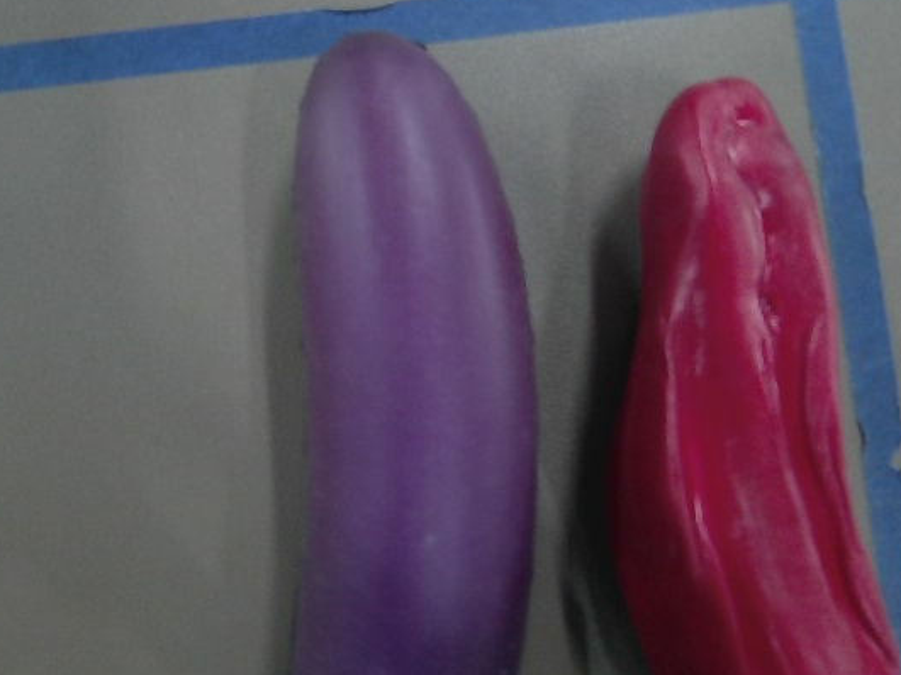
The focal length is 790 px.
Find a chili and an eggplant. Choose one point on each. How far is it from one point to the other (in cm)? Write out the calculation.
Chili: at (738, 436), depth ~ 13.1 cm
Eggplant: at (409, 402), depth ~ 12.5 cm
Gap in the image plane ~ 5.5 cm
Depth gap = 13.1 - 12.5 = 0.6 cm
Total distance = sqrt(gap in the image plane**2 + depth gap**2) = sqrt(5.5**2 + 0.6**2) = 5.5 cm
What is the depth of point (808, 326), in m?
0.135
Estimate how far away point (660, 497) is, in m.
0.131
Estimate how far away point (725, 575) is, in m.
0.125
